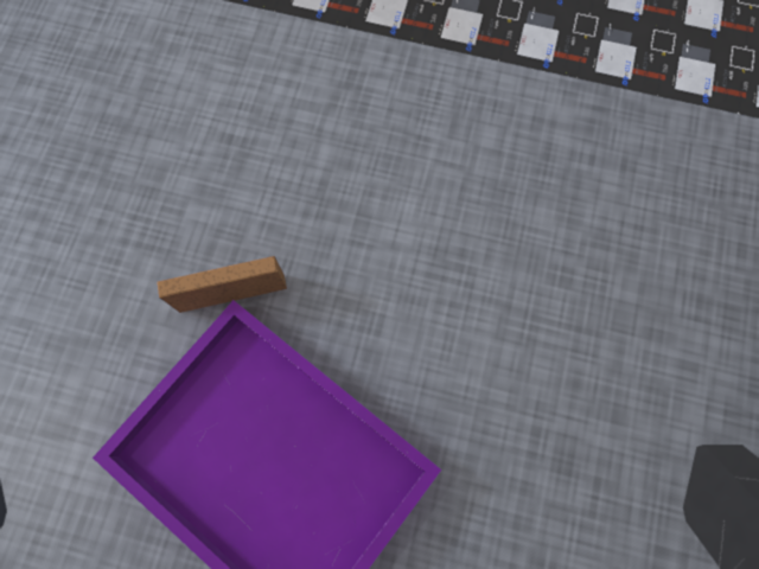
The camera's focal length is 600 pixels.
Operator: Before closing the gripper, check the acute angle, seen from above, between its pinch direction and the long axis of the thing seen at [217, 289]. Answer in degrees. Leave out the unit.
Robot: 13
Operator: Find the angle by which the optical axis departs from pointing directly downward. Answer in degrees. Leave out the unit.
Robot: 16
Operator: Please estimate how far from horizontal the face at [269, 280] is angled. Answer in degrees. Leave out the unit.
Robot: 90
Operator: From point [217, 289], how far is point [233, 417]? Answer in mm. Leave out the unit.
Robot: 82
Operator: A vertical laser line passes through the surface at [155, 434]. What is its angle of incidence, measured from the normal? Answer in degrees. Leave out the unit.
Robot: 0
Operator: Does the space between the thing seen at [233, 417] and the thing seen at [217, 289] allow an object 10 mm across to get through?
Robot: nope
